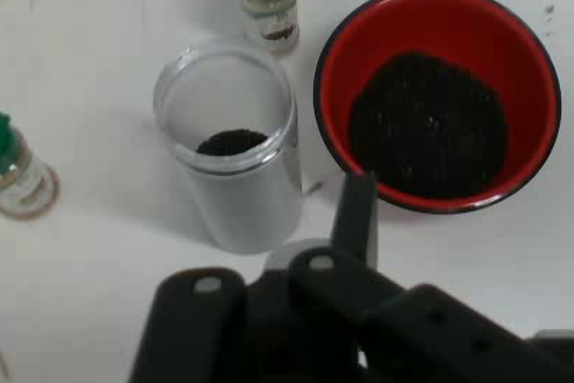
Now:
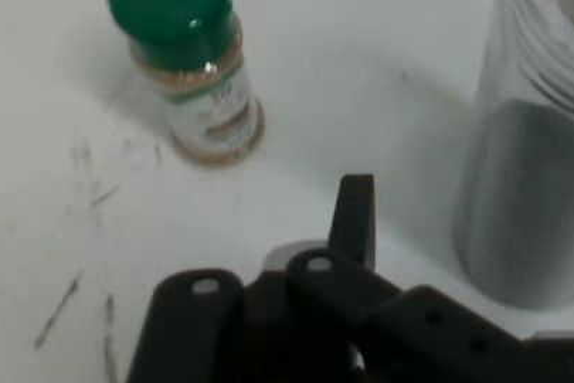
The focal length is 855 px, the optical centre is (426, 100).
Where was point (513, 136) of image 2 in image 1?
[191, 181]
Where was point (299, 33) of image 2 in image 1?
[69, 112]
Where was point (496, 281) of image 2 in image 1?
[230, 245]
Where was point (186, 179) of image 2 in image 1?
[15, 232]
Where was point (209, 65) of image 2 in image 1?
[11, 166]
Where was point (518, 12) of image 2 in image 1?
[163, 134]
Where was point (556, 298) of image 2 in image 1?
[269, 244]
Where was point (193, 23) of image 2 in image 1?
out of view
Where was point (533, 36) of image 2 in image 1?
[173, 145]
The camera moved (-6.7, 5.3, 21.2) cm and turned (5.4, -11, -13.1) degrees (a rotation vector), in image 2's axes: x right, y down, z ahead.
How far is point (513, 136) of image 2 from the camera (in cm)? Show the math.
Match in image 1: (191, 181)
Lens distortion: small
Without the rotation = (191, 181) rotated by (-5.4, 11, 13.1) degrees = (337, 223)
Disparity in x = 337 - 513 = -176 px
Pixels from centre = 337 - 426 = -89 px
Depth = (focal length · move right - pixels from centre · move ahead) / disparity = (855 · (-6.7) - (-89) · 21.2) / (-176) = (-5728.5 - (-1886.8)) / (-176) = -3841.7 / (-176) = 21.8 cm
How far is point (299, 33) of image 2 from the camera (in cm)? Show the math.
Match in image 1: (69, 112)
Lens distortion: small
Without the rotation = (69, 112) rotated by (-5.4, 11, 13.1) degrees = (245, 131)
Disparity in y = 131 - 33 = 98 px
Pixels from centre = 131 - 100 = 31 px
Depth = (focal length · move down - pixels from centre · move ahead) / disparity = (855 · 5.3 - 31 · 21.2) / 98 = (4531.5 - 657.2) / 98 = 3874.3 / 98 = 39.5 cm
